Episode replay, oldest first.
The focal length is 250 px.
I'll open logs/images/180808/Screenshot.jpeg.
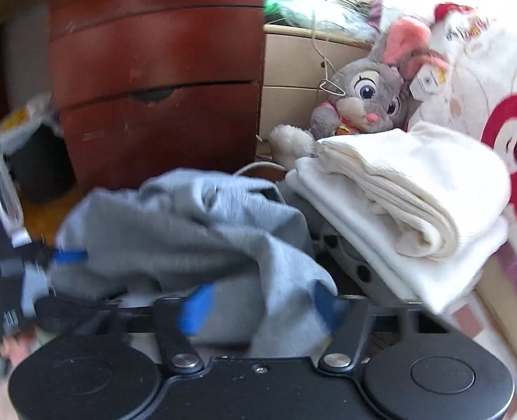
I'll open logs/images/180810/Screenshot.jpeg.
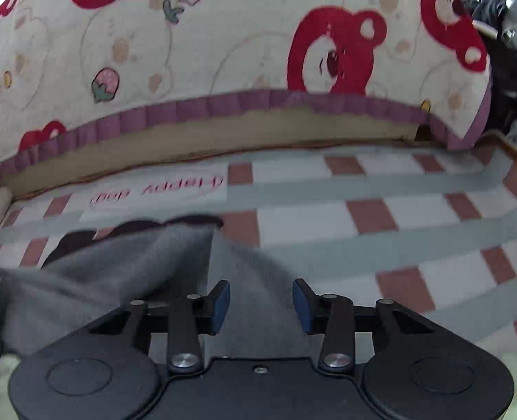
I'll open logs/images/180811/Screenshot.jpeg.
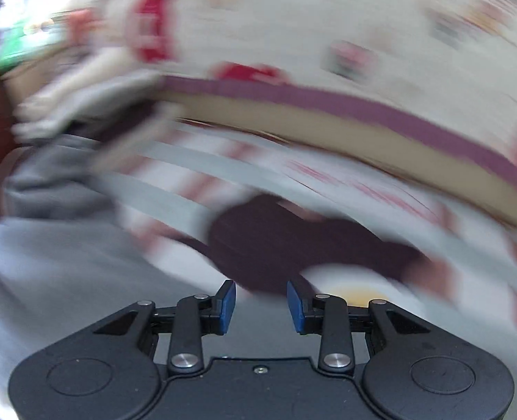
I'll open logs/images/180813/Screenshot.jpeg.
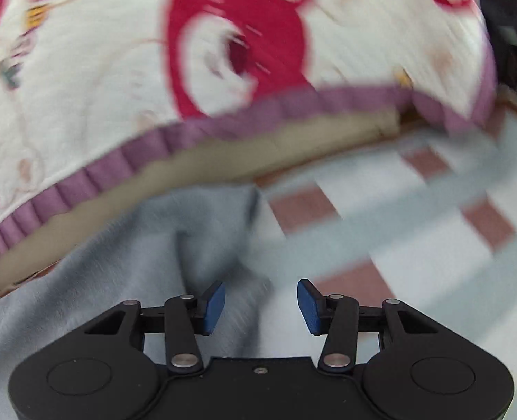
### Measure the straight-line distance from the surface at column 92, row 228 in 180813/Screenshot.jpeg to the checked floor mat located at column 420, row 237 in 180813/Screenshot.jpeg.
The distance from the surface at column 92, row 228 in 180813/Screenshot.jpeg to the checked floor mat located at column 420, row 237 in 180813/Screenshot.jpeg is 44.2 cm.

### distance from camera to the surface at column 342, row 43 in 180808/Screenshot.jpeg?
The depth at the surface at column 342, row 43 in 180808/Screenshot.jpeg is 58.6 cm.

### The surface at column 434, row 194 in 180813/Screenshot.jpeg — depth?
The distance between the camera and the surface at column 434, row 194 in 180813/Screenshot.jpeg comes out to 28.1 cm.

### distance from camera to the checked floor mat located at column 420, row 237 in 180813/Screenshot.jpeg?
The depth of the checked floor mat located at column 420, row 237 in 180813/Screenshot.jpeg is 24.3 cm.

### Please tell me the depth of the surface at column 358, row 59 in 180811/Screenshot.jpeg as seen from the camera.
The surface at column 358, row 59 in 180811/Screenshot.jpeg sits 35.9 cm from the camera.

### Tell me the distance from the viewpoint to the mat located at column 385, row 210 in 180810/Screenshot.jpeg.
The z-distance from the camera to the mat located at column 385, row 210 in 180810/Screenshot.jpeg is 42.8 cm.

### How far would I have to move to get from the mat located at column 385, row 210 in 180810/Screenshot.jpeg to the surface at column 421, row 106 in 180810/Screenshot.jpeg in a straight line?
The direct distance between the mat located at column 385, row 210 in 180810/Screenshot.jpeg and the surface at column 421, row 106 in 180810/Screenshot.jpeg works out to 25.9 cm.

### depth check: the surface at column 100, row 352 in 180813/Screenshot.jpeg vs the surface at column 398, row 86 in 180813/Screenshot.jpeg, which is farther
For the surface at column 100, row 352 in 180813/Screenshot.jpeg versus the surface at column 398, row 86 in 180813/Screenshot.jpeg, the deeper object is the surface at column 398, row 86 in 180813/Screenshot.jpeg.

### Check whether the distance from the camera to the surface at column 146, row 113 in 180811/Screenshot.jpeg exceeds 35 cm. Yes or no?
Yes

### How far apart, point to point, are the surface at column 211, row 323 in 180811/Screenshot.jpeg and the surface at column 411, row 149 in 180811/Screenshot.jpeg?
A string stretched from the surface at column 211, row 323 in 180811/Screenshot.jpeg to the surface at column 411, row 149 in 180811/Screenshot.jpeg would measure 44.4 cm.

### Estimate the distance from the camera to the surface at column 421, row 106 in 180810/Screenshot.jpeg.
The distance between the camera and the surface at column 421, row 106 in 180810/Screenshot.jpeg comes out to 45.4 cm.

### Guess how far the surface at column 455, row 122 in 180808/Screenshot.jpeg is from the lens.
Looking through the camera, the surface at column 455, row 122 in 180808/Screenshot.jpeg is about 39.7 cm away.

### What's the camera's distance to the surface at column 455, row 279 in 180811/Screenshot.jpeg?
The surface at column 455, row 279 in 180811/Screenshot.jpeg appears at a camera distance of 28.0 cm.

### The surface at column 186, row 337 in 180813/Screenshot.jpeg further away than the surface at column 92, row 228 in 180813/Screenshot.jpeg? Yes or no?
No

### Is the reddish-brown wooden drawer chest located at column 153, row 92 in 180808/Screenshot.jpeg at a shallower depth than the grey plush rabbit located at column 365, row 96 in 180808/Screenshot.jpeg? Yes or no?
Yes

